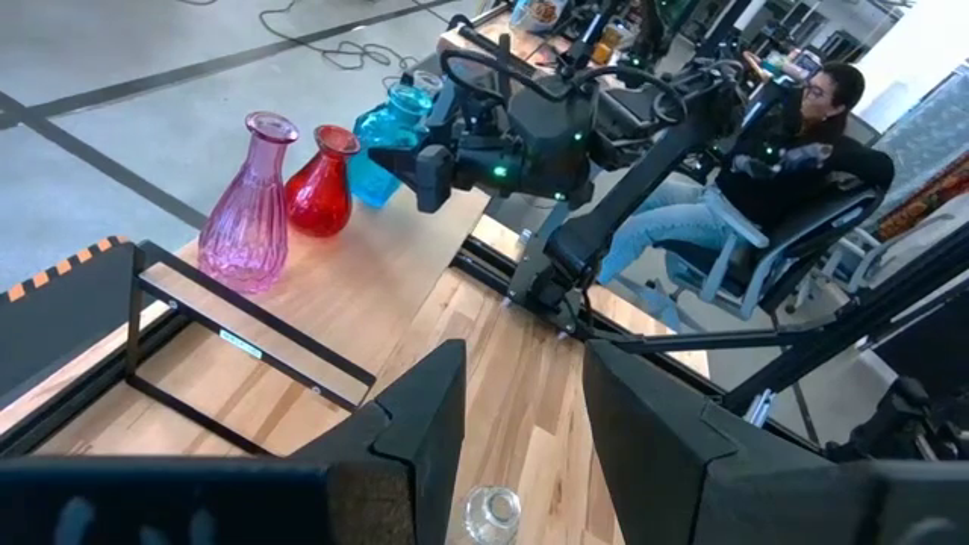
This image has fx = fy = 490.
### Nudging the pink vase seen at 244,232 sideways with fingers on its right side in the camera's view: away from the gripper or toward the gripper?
away from the gripper

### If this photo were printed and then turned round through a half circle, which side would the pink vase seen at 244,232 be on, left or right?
right

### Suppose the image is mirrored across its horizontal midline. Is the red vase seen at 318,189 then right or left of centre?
left

